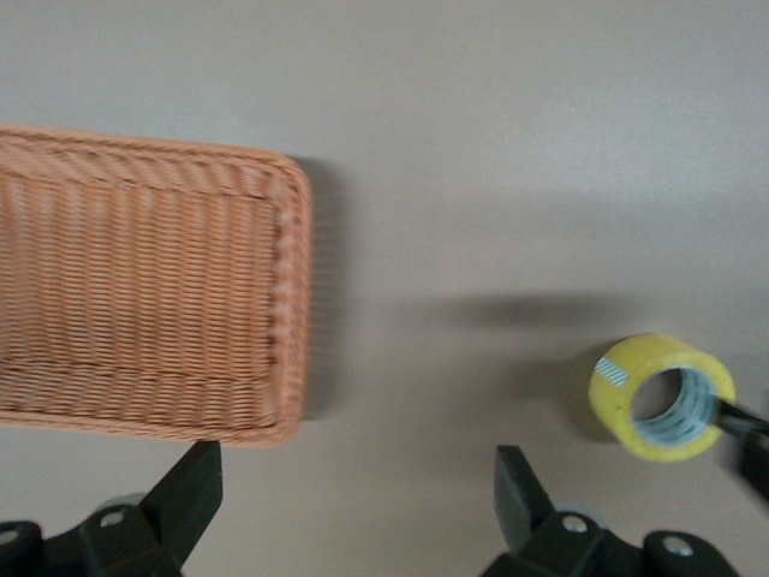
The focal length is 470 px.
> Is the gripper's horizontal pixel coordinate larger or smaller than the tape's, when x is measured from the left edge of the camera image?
smaller
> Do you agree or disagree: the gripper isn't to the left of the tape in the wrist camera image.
disagree
